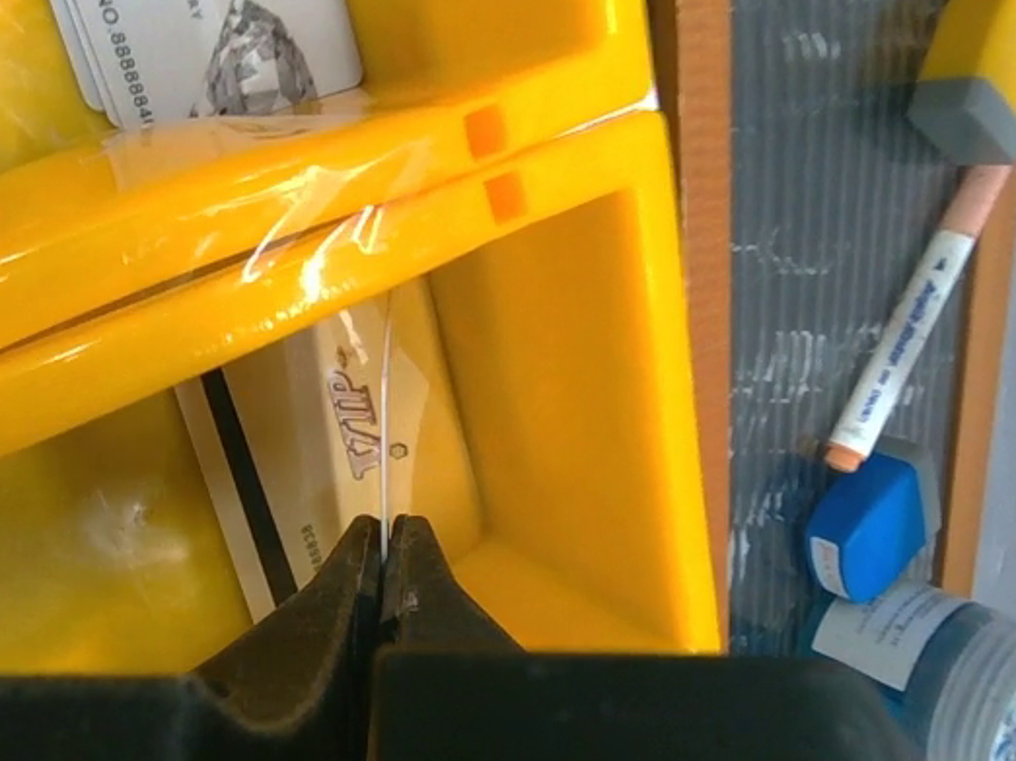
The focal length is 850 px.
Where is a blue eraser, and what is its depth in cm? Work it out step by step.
Pixel: (872, 528)
Opposite edges: (819, 583), (929, 457)
Apparent size = √((929 − 819)² + (583 − 457)²) = 167 px
Actual size ≈ 5.9 cm
Depth = focal length × actual size ÷ apparent size = 850 × 5.9 ÷ 167 = 30.0 cm
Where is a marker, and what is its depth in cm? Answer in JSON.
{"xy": [878, 392], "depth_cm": 29.2}
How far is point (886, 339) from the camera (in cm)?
29.6
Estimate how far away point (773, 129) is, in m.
0.261
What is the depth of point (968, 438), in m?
0.350
